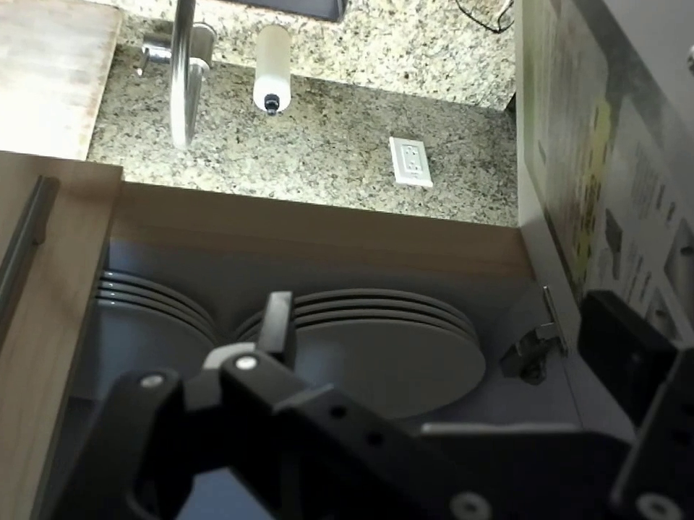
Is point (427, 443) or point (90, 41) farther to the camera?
point (90, 41)

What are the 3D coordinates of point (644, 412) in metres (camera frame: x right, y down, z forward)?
(0.072, 0.037, 0.130)

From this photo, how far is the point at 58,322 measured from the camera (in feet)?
1.20

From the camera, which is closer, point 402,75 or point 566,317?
point 566,317

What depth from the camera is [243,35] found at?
3.247 feet

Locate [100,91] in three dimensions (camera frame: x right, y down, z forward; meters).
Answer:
(-0.387, -0.266, 0.832)

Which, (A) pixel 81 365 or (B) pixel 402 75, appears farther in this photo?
(B) pixel 402 75

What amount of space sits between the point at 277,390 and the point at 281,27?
39.22 inches

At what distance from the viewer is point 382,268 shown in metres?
0.48

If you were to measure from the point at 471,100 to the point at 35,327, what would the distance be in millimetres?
1001

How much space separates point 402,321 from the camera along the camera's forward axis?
1.556 feet

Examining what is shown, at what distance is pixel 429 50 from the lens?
3.413 ft

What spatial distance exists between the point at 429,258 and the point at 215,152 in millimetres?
526

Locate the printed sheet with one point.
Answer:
[643, 198]

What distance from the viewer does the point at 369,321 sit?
1.532 ft

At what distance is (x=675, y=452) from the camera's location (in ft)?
0.27

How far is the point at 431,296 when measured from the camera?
52.1 cm

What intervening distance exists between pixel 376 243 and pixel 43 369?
0.28m
